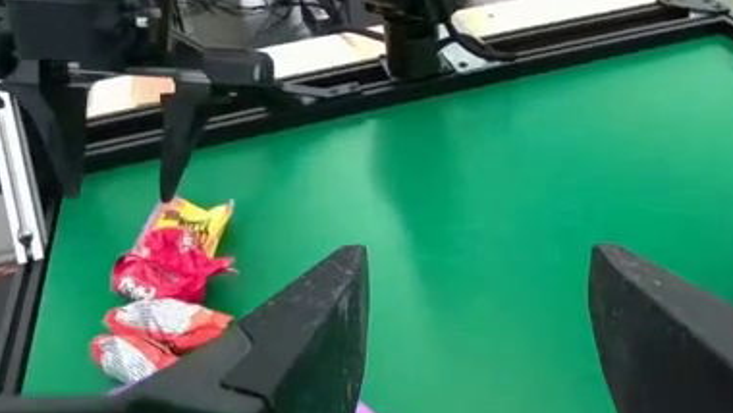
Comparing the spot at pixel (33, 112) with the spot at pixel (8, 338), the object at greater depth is the spot at pixel (8, 338).
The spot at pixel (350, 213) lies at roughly 520 mm from the camera.
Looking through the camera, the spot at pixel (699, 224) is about 461 mm away.
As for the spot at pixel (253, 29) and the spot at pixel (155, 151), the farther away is the spot at pixel (253, 29).
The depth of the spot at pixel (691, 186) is 495 mm.
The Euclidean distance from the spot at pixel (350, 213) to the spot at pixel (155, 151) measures 216 mm.
